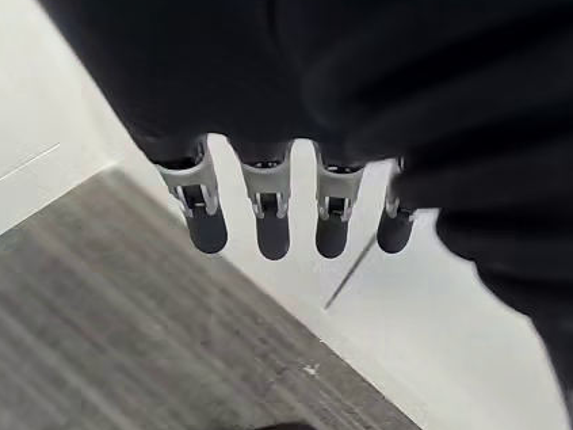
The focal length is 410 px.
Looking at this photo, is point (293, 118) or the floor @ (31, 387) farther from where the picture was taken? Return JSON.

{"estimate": "floor @ (31, 387)"}

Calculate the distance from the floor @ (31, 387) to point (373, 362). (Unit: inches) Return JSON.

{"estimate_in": 19.1}

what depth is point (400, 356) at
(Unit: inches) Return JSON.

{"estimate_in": 22.5}

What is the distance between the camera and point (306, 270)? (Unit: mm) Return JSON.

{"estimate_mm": 604}

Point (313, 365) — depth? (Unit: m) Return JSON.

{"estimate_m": 0.647}

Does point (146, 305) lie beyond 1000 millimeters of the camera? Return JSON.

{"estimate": false}

